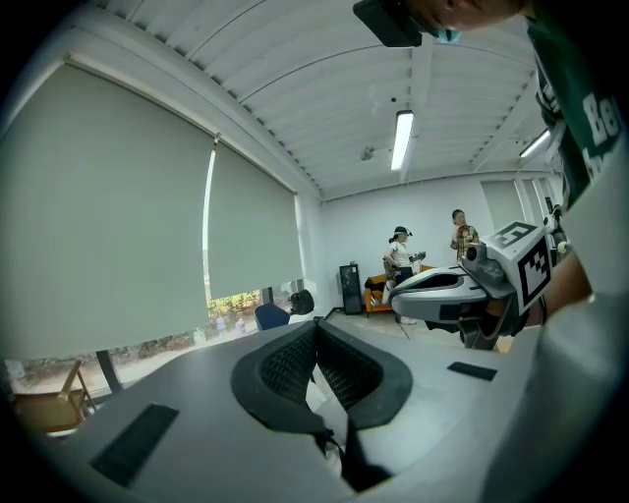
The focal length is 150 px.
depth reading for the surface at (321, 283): 10.2 feet.
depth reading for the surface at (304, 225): 9.8 feet.
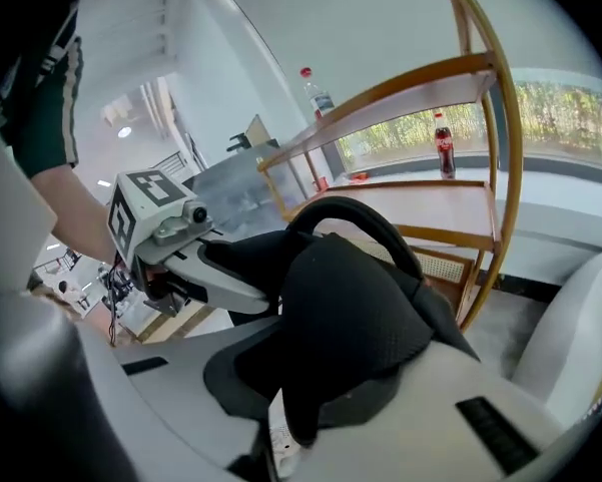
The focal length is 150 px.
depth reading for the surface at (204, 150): 6.9 feet.
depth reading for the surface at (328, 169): 3.1 feet.
